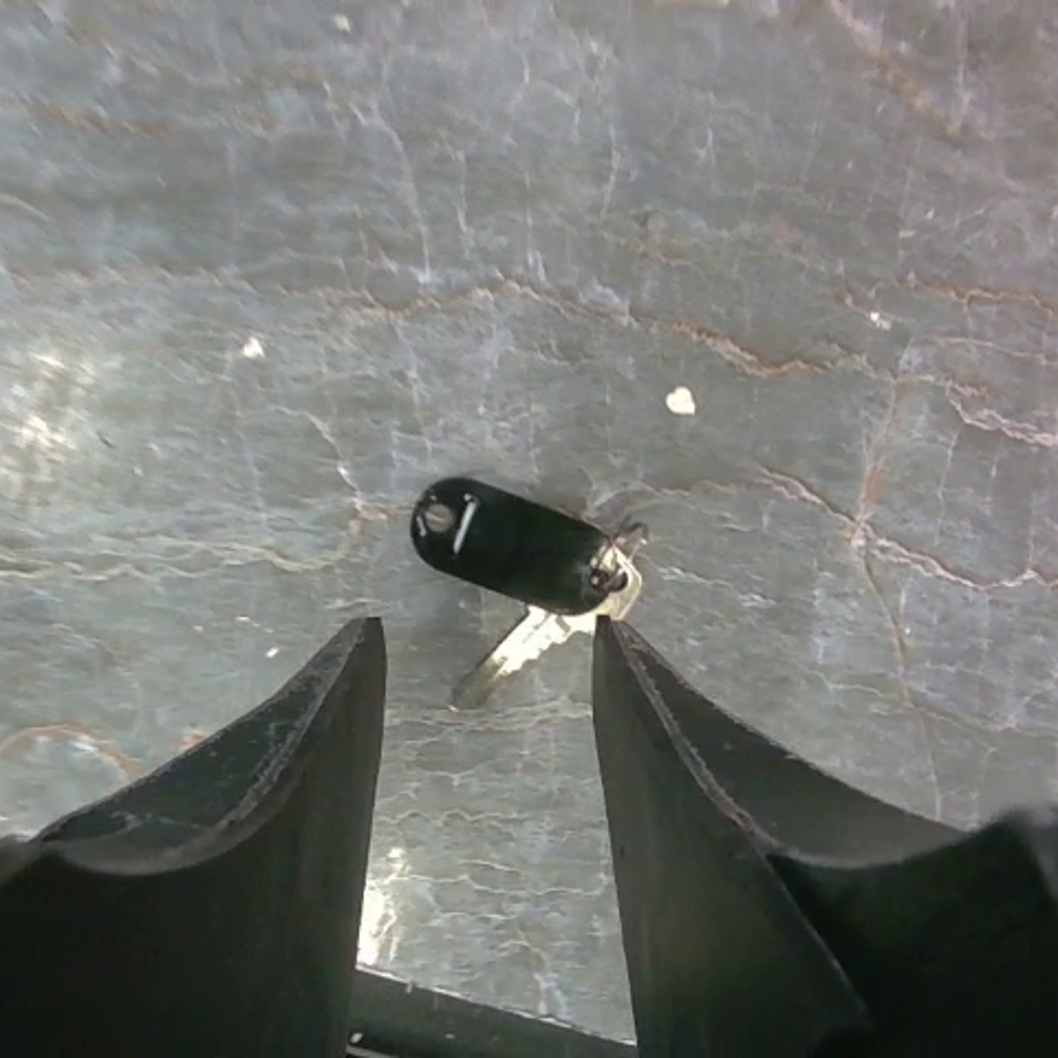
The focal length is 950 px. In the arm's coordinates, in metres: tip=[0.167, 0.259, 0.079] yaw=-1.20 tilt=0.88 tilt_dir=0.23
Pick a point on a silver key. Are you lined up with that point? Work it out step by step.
Silver key: pixel (547, 627)
Where the gripper would land if lowered vertically: (444, 603)
Offset right in the image ≈ 0.024 m
Offset up in the image ≈ -0.006 m
Image right, in the arm's axes = (cos(yaw), sin(yaw)) = (cos(-1.20), sin(-1.20)) = (0.362, -0.932)
Image up, in the arm's axes = (-sin(yaw), cos(yaw)) = (0.932, 0.362)
Move = offset right × image right + offset up × image up = 0.024 × (0.362, -0.932) + (-0.006) × (0.932, 0.362) = (0.003, -0.025) m
New position = tip + move = (0.167, 0.259) + (0.003, -0.025) = (0.170, 0.234) m
Length of the move = √(0.003² + (-0.025)²) = 0.025 m
Lined up (within 0.02 m)? 0.025 ≥ 0.02, so no
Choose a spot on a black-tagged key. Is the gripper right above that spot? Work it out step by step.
Black-tagged key: pixel (501, 541)
Where the gripper would land if lowered vertically: (444, 603)
Offset right in the image ≈ 0.013 m
Offset up in the image ≈ 0.014 m
Image right, in the arm's axes = (cos(yaw), sin(yaw)) = (cos(-1.20), sin(-1.20)) = (0.362, -0.932)
Image up, in the arm's axes = (-sin(yaw), cos(yaw)) = (0.932, 0.362)
Move = offset right × image right + offset up × image up = 0.013 × (0.362, -0.932) + 0.014 × (0.932, 0.362) = (0.018, -0.007) m
New position = tip + move = (0.167, 0.259) + (0.018, -0.007) = (0.185, 0.252) m
Length of the move = √(0.018² + (-0.007)²) = 0.019 m
Lined up (within 0.02 m)? 0.019 < 0.02, so yes
